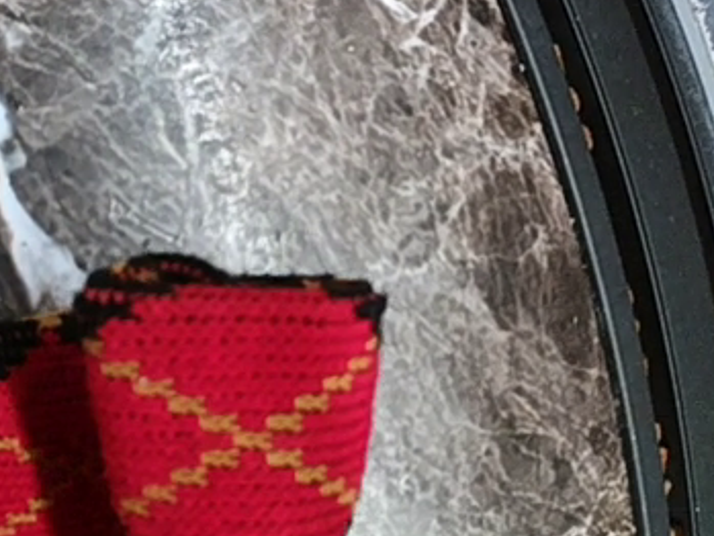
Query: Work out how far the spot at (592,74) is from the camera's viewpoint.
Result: 141 millimeters
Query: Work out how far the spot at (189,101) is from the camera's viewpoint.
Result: 101 millimeters
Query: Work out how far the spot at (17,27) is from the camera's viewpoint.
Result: 90 millimeters
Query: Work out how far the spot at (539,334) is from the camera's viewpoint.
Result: 128 millimeters
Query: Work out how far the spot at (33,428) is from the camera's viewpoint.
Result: 80 millimeters
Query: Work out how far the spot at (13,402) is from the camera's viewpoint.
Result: 79 millimeters
